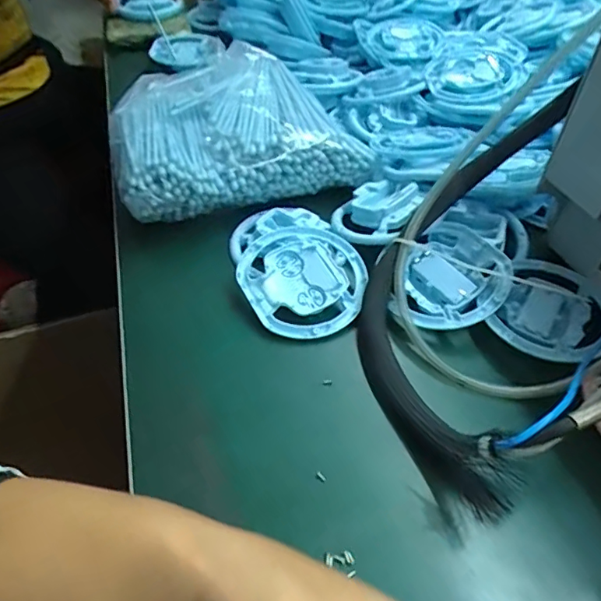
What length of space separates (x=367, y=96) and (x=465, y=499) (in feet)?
1.53

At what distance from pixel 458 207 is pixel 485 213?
0.02 meters

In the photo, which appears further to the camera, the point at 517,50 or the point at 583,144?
the point at 517,50

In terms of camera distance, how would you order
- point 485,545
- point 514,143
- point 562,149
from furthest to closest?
point 514,143 > point 562,149 > point 485,545

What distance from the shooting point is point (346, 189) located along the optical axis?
1.776ft

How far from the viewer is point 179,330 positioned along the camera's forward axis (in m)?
0.43

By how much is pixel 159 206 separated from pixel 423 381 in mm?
276

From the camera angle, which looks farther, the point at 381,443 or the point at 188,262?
the point at 188,262

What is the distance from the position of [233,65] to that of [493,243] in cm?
38.4

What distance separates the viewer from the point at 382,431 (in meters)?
0.34

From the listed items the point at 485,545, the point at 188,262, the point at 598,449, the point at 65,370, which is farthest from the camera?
the point at 65,370

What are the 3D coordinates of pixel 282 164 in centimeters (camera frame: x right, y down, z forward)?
(-1.7, -12.9, 48.9)

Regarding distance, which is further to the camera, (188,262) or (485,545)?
(188,262)

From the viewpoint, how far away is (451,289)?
42.3 centimetres

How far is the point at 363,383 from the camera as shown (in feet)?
1.21

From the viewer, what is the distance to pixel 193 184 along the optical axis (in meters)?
0.45

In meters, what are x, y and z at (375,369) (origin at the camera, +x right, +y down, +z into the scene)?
(0.055, 0.050, 0.376)

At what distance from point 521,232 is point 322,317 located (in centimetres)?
21.0

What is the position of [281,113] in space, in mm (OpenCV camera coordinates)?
(-19, -191, 523)

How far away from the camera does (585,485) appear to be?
1.059ft

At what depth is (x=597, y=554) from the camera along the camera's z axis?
29.7cm

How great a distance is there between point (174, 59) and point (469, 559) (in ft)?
2.61

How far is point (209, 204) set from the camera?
0.48 metres
